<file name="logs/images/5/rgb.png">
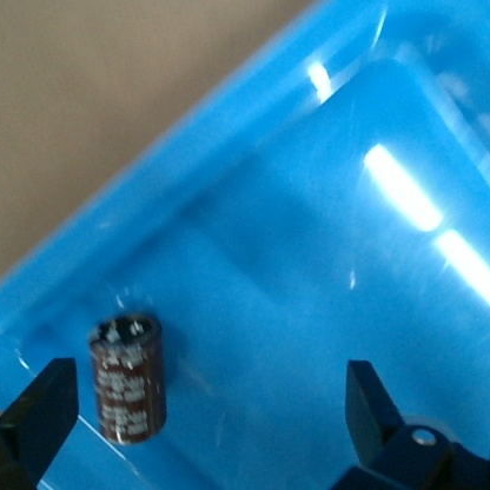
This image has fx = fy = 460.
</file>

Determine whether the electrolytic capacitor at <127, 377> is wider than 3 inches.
no
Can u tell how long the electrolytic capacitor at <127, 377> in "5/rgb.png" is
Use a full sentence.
The length of the electrolytic capacitor at <127, 377> in "5/rgb.png" is about 2.0 inches.
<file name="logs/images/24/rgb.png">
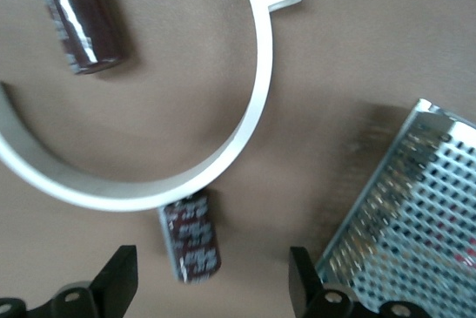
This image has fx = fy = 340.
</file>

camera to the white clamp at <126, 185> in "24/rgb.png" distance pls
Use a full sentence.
The depth of the white clamp at <126, 185> in "24/rgb.png" is 8.0 inches.
